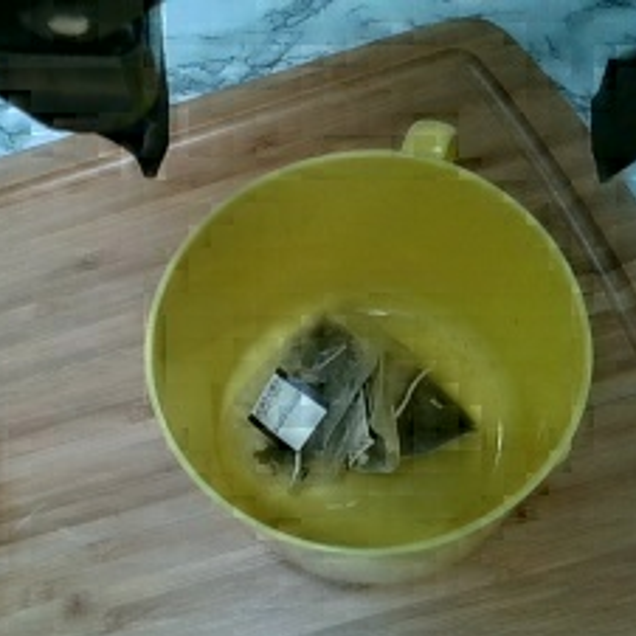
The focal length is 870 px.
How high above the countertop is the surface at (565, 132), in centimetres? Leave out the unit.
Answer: 1.5
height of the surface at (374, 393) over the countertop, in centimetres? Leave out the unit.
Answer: 4.6
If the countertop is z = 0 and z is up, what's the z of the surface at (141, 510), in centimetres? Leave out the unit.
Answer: 1.7
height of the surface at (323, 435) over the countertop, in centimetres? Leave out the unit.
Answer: 4.2
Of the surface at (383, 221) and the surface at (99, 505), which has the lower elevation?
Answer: surface at (99, 505)
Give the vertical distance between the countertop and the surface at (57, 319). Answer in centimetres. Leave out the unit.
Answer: 1.8
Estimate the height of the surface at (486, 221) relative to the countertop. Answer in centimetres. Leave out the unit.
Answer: 9.0
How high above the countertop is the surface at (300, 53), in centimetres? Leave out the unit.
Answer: 0.0
